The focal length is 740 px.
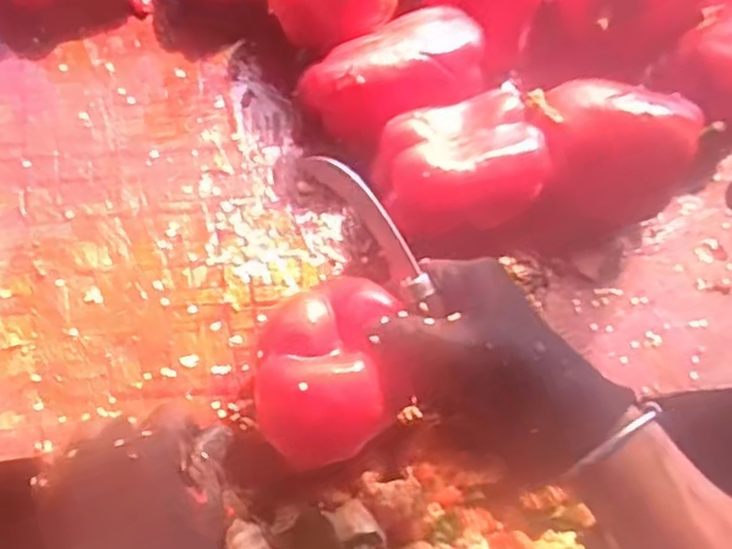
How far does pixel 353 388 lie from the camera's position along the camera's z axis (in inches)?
15.18

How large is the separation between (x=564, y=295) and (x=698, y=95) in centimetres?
18.5

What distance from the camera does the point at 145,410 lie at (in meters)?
0.453

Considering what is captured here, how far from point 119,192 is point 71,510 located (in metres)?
0.262

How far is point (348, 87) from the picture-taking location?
0.494 meters

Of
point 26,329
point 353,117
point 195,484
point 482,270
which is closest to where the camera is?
point 195,484

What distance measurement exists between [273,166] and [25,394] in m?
0.234

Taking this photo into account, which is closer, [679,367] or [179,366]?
[179,366]

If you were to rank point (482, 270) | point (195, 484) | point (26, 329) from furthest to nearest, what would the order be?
point (26, 329) > point (482, 270) > point (195, 484)

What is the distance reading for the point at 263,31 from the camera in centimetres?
58.1

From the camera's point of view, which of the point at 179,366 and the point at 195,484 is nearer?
the point at 195,484

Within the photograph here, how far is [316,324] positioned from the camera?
1.324 feet

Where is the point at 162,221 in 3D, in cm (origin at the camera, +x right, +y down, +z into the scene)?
(-14.5, -3.5, 50.7)

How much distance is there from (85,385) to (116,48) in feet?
0.880

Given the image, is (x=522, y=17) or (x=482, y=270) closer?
(x=482, y=270)

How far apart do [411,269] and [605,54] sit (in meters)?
0.308

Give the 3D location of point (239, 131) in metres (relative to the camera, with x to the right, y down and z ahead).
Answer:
(-0.097, -0.102, 0.545)

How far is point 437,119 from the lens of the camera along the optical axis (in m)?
0.498

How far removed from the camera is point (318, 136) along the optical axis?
0.551 meters

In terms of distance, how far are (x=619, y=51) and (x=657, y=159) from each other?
5.36 inches

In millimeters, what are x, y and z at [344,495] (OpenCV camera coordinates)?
(-17, 148, 477)

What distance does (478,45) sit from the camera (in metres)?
0.520

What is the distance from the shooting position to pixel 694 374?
20.39 inches
